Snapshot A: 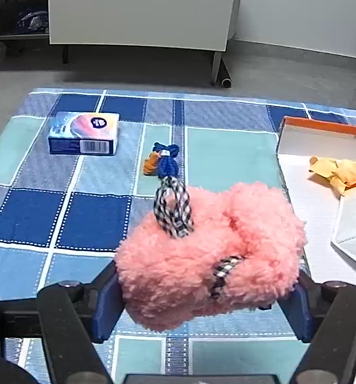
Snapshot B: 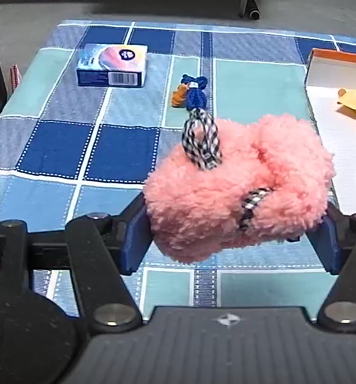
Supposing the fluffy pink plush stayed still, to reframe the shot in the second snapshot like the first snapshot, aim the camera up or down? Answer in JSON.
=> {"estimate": "up"}
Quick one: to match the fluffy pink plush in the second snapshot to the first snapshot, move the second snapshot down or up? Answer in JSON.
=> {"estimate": "down"}
